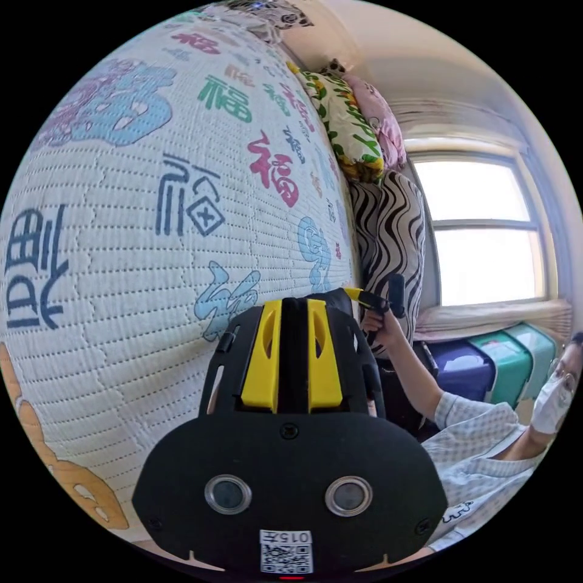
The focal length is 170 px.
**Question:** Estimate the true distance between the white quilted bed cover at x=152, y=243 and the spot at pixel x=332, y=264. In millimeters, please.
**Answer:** About 421 mm, straight-line.

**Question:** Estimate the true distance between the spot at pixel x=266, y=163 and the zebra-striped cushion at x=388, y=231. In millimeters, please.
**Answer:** About 821 mm, straight-line.

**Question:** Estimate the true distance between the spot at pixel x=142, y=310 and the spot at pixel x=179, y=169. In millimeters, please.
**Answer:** About 127 mm, straight-line.

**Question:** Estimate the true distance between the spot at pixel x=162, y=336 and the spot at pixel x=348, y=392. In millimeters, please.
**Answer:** About 132 mm, straight-line.

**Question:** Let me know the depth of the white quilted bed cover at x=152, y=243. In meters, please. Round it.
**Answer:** That's 0.10 m.

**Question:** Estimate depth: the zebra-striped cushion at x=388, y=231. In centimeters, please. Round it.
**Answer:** It's about 80 cm away.

